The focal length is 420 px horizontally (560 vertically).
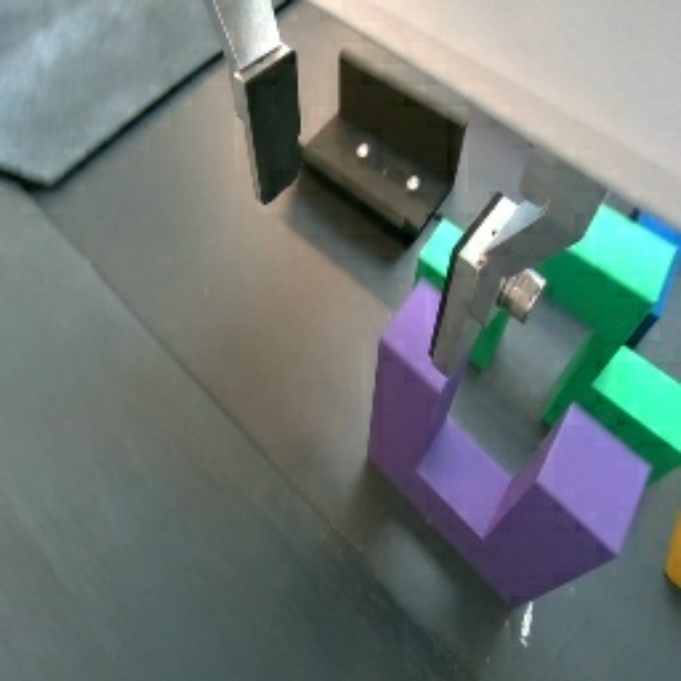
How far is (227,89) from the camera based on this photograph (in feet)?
1.359

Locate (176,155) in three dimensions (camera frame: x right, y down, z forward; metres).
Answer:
(-0.142, -0.126, 0.375)

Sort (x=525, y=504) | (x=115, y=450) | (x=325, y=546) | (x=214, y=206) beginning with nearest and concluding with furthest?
1. (x=525, y=504)
2. (x=115, y=450)
3. (x=325, y=546)
4. (x=214, y=206)

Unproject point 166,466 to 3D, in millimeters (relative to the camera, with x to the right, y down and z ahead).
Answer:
(-82, 47, 204)

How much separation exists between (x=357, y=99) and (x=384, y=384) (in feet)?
0.797

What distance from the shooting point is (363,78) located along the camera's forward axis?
0.346 m

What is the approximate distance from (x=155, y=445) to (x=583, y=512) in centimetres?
19.0

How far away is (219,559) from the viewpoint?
18.0 cm

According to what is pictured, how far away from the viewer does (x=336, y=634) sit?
18.1cm

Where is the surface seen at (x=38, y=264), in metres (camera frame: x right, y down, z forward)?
(-0.199, -0.038, 0.277)

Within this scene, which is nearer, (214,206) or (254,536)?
(254,536)

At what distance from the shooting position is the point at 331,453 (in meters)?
0.257

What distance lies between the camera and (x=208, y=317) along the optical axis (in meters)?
0.301

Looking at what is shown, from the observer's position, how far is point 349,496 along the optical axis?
0.246 m

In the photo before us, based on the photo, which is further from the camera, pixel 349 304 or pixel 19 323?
pixel 349 304

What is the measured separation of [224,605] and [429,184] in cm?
27.7

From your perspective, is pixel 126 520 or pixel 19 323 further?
pixel 19 323

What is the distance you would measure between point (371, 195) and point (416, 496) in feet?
0.513

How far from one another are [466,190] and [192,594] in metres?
0.302

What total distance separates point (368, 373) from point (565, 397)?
118 mm

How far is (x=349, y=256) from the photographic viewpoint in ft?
1.052

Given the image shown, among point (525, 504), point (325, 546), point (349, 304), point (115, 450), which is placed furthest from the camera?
point (349, 304)

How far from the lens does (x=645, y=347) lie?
28.2 cm
